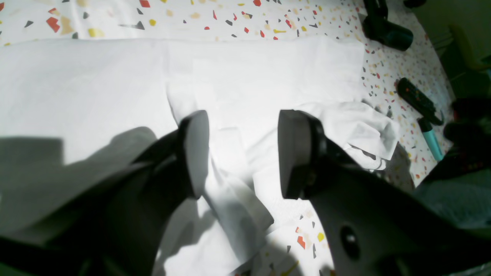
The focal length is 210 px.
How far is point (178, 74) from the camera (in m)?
0.22
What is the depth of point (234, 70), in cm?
26.1
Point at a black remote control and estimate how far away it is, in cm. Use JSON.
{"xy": [409, 93], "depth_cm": 48.7}
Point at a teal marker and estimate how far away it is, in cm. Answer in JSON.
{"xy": [425, 125], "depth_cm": 48.5}
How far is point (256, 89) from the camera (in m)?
0.27
